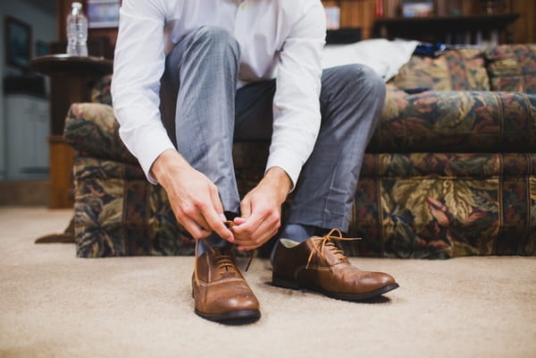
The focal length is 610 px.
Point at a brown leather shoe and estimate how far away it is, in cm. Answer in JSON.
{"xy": [326, 269], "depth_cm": 134.9}
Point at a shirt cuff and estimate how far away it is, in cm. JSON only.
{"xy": [153, 157], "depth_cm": 131.3}
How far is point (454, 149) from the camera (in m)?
1.826
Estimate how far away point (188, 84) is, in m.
1.359
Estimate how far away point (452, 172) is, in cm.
180.3
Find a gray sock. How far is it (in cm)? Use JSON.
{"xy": [294, 234], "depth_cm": 150.5}
